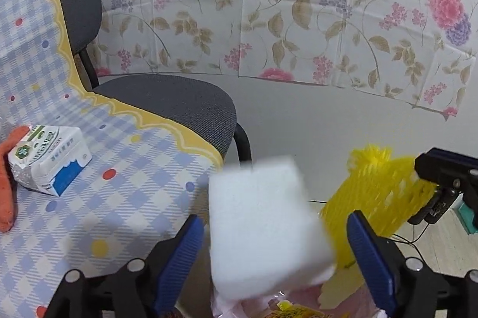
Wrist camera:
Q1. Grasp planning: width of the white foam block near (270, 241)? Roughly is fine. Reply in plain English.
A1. To fit around the white foam block near (270, 241), the fingers should spread 7 centimeters.

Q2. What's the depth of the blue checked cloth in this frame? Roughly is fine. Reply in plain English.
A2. The blue checked cloth appears at a camera distance of 15 centimeters.

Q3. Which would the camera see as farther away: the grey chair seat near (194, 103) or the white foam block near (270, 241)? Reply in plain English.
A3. Looking at the grey chair seat near (194, 103) and the white foam block near (270, 241), the one further back is the grey chair seat.

